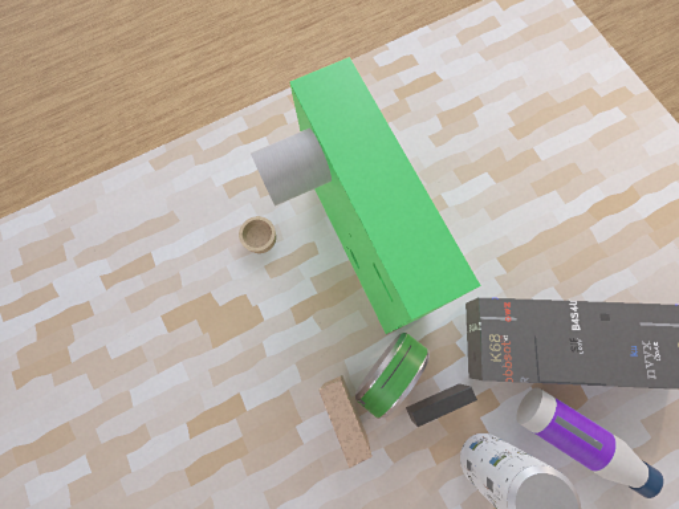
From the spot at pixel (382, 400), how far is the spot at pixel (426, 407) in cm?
5.6 cm

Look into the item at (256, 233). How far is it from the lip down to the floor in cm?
1.5 cm

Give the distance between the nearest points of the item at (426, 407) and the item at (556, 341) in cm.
1.2 cm

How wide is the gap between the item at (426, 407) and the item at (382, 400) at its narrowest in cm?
1.9 cm

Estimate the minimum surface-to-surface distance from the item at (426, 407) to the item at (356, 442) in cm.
5.0 cm

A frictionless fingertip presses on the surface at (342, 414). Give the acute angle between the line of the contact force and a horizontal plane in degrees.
90°

